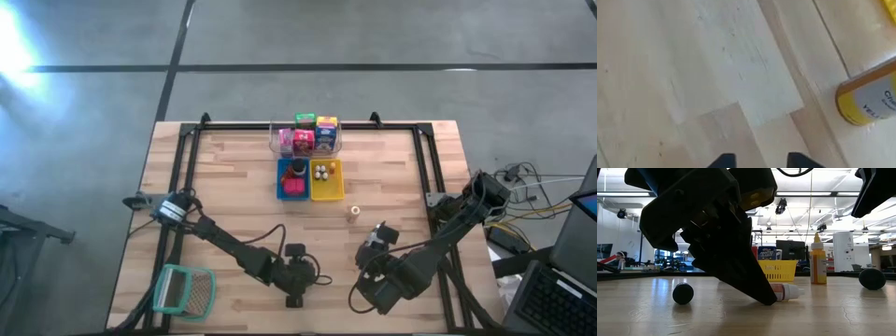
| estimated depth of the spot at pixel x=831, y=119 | 25.3 cm |
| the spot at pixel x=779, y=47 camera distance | 25.6 cm |
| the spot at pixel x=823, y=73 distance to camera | 26.2 cm |
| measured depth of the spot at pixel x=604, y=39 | 21.8 cm |
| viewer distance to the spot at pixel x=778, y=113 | 24.1 cm |
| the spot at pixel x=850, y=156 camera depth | 24.9 cm |
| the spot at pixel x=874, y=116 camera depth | 23.3 cm |
